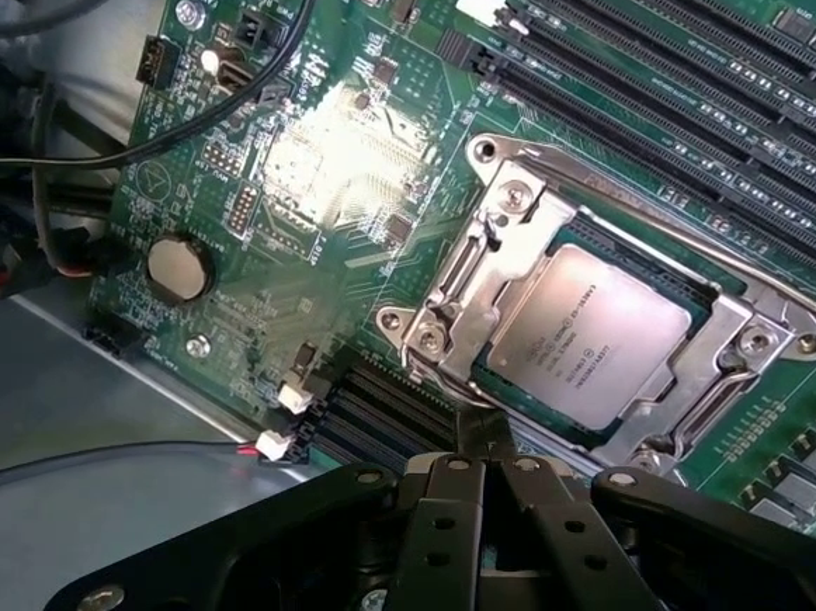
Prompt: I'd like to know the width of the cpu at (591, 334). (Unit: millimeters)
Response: 39 mm

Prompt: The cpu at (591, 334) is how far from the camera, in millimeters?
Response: 143 mm

